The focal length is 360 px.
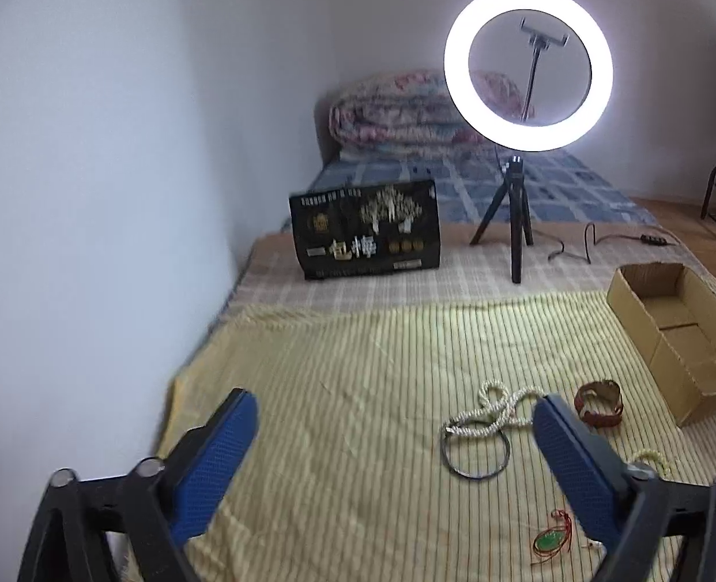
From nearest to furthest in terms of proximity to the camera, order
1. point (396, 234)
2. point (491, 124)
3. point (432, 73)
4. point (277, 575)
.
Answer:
point (277, 575), point (491, 124), point (396, 234), point (432, 73)

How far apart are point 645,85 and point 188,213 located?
2.171 meters

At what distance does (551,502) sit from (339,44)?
1.778 meters

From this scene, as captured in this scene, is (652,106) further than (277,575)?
Yes

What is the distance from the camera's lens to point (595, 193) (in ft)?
2.862

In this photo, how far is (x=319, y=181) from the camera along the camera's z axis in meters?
1.135

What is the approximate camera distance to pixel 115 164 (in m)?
0.322

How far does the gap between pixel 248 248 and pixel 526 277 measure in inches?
20.44

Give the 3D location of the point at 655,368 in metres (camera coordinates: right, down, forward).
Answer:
(0.368, 0.097, 0.321)

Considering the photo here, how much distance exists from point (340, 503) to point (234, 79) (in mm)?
714

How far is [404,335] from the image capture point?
0.464 meters

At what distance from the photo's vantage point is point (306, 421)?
14.65 inches

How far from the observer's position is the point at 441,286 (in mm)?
547

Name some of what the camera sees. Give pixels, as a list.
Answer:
- pearl necklace (497, 408)

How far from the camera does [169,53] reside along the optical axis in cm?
37.4

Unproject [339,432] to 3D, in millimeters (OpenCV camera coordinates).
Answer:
(-22, 149, 355)

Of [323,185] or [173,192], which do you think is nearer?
[173,192]

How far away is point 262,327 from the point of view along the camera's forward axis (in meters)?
0.507
